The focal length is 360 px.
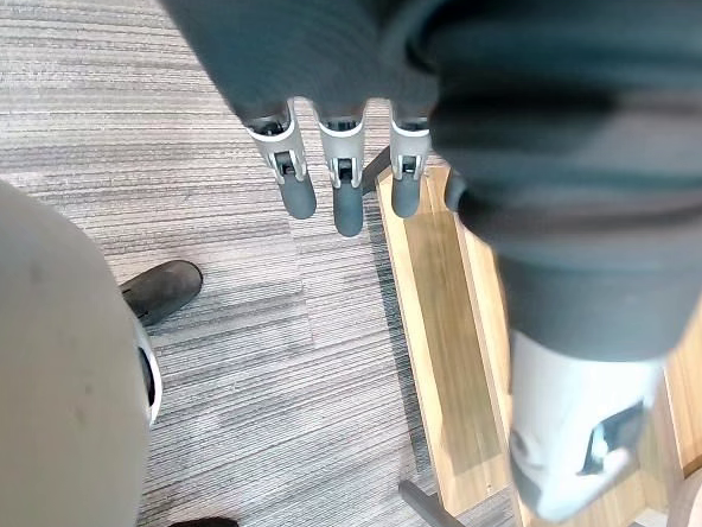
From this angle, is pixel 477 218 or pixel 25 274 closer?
pixel 477 218

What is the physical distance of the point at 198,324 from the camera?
504 mm

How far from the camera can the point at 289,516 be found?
1.722 ft

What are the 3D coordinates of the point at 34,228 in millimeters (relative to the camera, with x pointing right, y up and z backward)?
(-106, 12, -125)

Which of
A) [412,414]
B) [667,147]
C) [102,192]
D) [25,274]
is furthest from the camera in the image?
[412,414]

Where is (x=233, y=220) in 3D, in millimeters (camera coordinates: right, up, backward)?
(-172, 63, -538)

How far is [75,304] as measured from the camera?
4.93 inches

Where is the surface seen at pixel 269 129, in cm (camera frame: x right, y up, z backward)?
(-2.4, 4.0, -11.1)

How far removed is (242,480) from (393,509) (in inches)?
10.45

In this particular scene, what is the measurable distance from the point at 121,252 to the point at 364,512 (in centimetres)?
53.7

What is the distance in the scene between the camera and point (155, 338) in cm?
48.3

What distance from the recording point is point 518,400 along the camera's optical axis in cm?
8.5

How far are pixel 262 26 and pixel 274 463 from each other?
22.79 inches

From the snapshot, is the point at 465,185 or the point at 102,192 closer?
the point at 465,185

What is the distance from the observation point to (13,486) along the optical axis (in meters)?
0.086

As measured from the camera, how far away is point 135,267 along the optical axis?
482 mm

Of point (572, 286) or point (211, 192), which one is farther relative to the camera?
point (211, 192)

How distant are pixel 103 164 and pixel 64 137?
0.051 metres

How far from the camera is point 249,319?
532 mm

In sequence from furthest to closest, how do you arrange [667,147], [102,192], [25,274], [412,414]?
[412,414]
[102,192]
[25,274]
[667,147]

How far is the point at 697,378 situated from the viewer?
228 millimetres

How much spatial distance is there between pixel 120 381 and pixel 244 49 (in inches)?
4.79

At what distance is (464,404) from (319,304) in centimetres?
27.7
